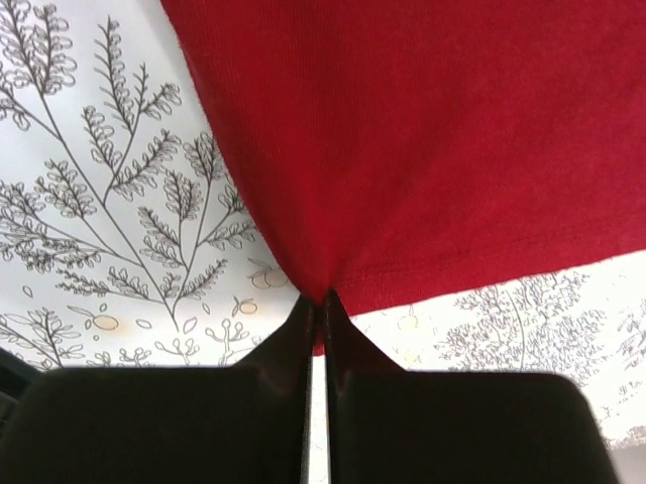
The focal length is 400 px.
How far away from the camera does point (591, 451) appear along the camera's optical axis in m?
0.030

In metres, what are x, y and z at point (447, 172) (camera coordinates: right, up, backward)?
(0.037, 0.022, -0.118)

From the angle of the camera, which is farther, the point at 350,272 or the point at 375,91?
the point at 350,272

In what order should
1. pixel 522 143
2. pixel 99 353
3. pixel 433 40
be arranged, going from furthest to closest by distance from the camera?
pixel 99 353 > pixel 522 143 > pixel 433 40

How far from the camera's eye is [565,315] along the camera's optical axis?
18.4cm

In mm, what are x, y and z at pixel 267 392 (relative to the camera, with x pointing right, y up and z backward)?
(-6, -15, -41)

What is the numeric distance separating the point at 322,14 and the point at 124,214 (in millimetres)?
79

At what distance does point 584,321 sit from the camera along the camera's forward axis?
190 mm

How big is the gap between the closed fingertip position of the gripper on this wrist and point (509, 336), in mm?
104

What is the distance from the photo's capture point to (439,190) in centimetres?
12.2

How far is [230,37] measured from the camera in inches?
3.53

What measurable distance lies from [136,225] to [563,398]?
120 millimetres

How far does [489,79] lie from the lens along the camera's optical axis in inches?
3.97

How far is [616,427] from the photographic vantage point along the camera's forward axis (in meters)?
0.304

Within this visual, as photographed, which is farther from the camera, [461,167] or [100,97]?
[461,167]

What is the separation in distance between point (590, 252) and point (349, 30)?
0.406 feet

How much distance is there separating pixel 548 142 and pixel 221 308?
125mm

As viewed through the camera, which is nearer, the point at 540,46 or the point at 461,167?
the point at 540,46

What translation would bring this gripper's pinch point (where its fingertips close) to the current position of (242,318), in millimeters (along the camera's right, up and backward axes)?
(-31, -10, -10)

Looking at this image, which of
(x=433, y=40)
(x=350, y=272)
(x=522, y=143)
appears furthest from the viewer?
(x=350, y=272)

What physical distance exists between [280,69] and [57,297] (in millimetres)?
113

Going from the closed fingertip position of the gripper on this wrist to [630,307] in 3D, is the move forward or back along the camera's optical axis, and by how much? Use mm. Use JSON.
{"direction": "forward", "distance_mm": 37}

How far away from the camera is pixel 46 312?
0.144 metres

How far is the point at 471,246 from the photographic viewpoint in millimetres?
141

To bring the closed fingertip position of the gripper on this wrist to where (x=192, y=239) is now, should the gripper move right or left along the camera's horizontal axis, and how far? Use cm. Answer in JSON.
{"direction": "left", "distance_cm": 4.1}

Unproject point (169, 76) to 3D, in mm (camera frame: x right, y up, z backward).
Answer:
(-36, 40, -93)

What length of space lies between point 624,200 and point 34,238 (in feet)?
0.632
